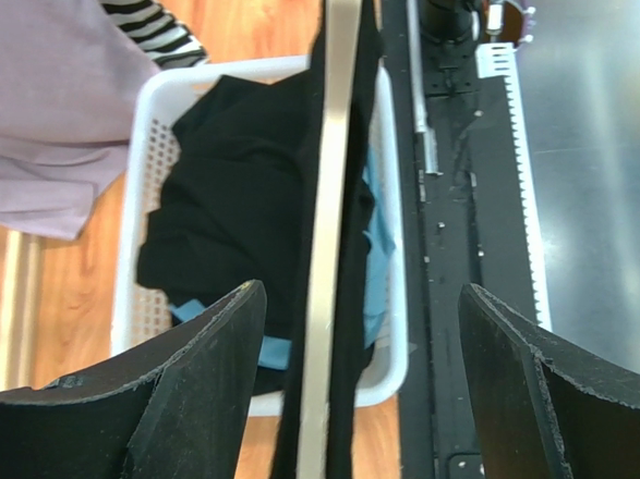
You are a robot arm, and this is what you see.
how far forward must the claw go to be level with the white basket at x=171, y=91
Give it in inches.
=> 14.1 inches.
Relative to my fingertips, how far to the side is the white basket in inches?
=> Left by 8.3 inches.
